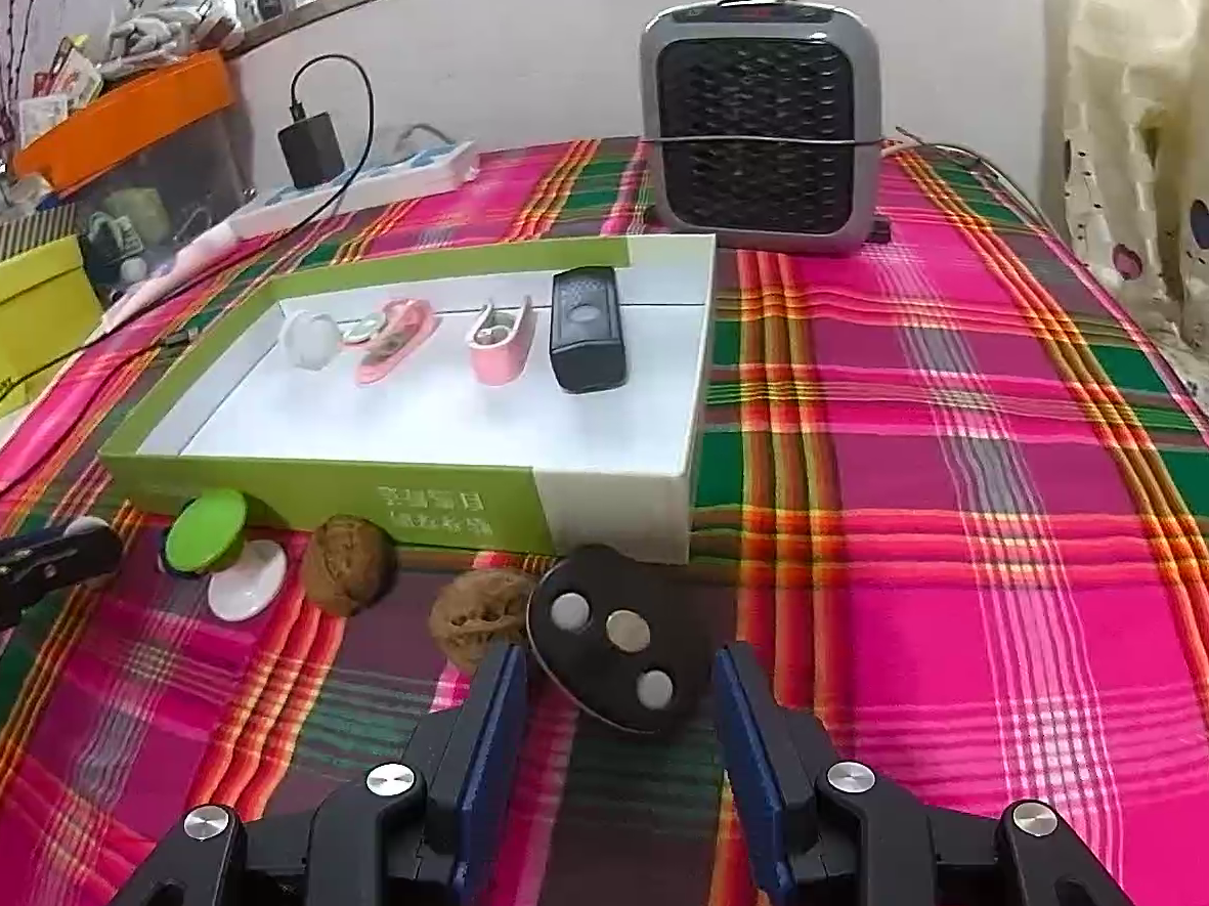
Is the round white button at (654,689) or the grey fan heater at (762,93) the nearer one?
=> Weighing the round white button at (654,689) against the grey fan heater at (762,93) for camera distance, the nearer is the round white button.
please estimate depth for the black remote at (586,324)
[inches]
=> The distance from the camera to the black remote at (586,324) is 8.9 inches.
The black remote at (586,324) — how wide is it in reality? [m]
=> The real width of the black remote at (586,324) is roughly 0.026 meters.
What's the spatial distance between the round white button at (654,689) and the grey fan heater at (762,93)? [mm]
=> The 3D distance between the round white button at (654,689) and the grey fan heater at (762,93) comes to 256 millimeters.
